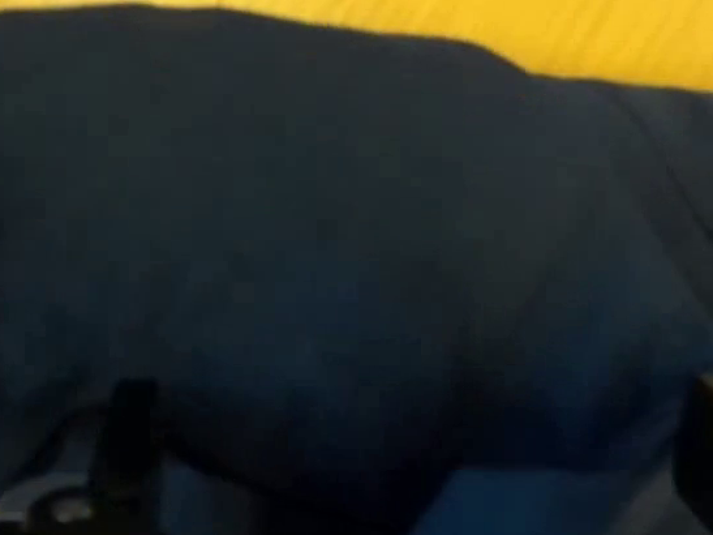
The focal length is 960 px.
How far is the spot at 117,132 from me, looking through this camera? 17.3cm
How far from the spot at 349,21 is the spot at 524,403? 8.9cm
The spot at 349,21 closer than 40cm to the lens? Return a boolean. True
